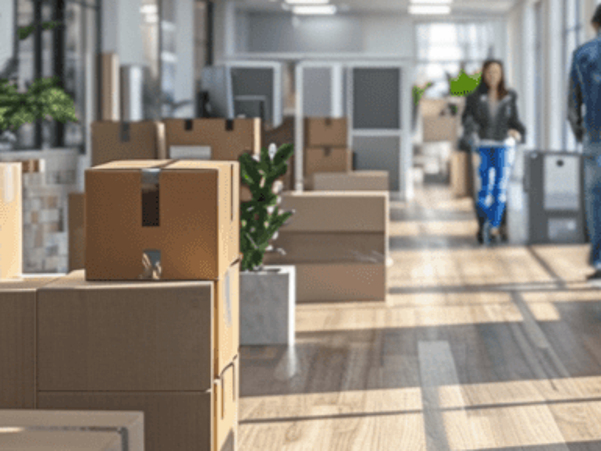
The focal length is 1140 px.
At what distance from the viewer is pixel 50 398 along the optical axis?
2.90m

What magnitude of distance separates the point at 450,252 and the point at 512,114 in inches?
49.4

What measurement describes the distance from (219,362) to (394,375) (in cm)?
151

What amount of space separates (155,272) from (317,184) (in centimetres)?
554

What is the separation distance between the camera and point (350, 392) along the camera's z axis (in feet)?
13.5

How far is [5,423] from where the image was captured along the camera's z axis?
2.29 metres

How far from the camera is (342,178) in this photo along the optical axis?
28.2ft

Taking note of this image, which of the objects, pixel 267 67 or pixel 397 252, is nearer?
pixel 397 252

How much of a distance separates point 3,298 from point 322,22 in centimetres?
1937

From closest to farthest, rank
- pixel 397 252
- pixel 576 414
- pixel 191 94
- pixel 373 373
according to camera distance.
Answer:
1. pixel 576 414
2. pixel 373 373
3. pixel 397 252
4. pixel 191 94

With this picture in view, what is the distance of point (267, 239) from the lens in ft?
16.4

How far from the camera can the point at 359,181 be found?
8772mm

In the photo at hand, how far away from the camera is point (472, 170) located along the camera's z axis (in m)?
12.6

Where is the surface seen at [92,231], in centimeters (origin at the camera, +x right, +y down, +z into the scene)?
(-52, 1, 298)

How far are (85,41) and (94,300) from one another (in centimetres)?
1005

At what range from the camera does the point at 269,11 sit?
21240 mm

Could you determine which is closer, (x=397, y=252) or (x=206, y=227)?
(x=206, y=227)

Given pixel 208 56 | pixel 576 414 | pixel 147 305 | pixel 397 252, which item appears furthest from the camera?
pixel 208 56

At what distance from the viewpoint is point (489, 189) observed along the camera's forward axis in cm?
912

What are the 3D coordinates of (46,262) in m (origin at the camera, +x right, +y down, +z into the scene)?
(-1.19, 0.17, 5.54)

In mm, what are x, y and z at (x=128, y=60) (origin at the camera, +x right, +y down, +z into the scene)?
(-1963, -1908, 13286)

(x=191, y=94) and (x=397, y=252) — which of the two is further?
(x=191, y=94)

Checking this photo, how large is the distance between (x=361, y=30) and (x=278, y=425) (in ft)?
61.2
